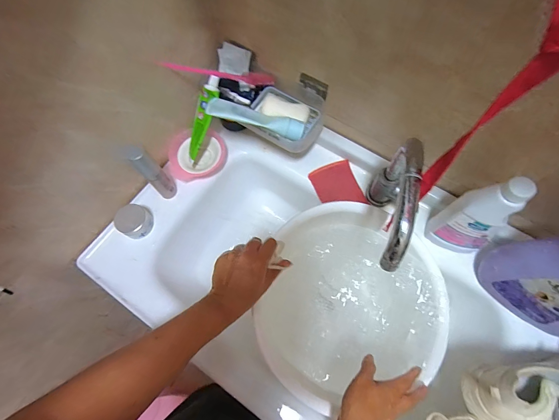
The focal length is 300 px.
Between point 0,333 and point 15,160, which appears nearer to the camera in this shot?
point 15,160

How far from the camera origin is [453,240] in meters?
0.525

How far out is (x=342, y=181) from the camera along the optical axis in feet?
1.988

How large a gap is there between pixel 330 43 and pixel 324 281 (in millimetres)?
412

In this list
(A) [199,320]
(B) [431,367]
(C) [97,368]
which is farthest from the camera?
(B) [431,367]

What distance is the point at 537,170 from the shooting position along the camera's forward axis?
0.421 meters

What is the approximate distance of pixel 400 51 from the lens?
1.329ft

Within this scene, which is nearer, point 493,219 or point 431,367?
point 493,219

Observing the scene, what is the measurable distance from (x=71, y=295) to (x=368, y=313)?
23.16 inches

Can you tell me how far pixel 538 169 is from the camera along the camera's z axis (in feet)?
1.377

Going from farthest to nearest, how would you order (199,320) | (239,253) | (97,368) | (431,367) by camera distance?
(431,367) → (239,253) → (199,320) → (97,368)

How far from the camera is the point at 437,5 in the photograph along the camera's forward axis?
33.7 cm

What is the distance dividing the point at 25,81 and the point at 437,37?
488mm

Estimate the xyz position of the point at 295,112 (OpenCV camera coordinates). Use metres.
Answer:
(0.031, -0.184, 0.571)

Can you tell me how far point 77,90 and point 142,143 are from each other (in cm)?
15.0

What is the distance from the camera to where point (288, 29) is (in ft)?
1.617

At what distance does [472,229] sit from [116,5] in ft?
1.958

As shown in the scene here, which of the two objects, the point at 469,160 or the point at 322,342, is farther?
the point at 322,342

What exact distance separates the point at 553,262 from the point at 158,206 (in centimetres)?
64.7

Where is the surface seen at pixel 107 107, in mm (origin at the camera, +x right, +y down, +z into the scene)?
(-262, -156, 463)

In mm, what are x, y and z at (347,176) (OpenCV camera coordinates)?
(136, -66, 611)

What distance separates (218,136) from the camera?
645 mm

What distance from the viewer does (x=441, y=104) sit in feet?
1.417
